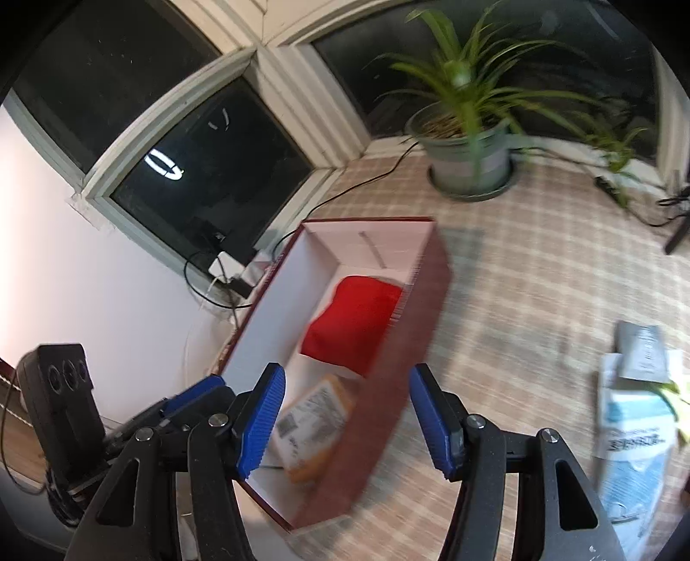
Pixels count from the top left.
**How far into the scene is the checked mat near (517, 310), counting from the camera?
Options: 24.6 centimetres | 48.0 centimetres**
24.6 centimetres

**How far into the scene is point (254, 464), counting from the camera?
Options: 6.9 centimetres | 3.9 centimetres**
6.9 centimetres

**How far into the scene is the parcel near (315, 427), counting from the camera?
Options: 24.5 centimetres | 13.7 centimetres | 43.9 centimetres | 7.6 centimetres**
24.5 centimetres

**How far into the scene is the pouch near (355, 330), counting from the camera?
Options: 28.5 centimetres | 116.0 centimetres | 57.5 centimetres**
28.5 centimetres

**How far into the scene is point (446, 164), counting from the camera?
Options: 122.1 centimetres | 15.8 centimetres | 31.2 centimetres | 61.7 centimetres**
31.2 centimetres

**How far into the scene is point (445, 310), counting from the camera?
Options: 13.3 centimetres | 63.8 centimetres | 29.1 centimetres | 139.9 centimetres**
29.1 centimetres

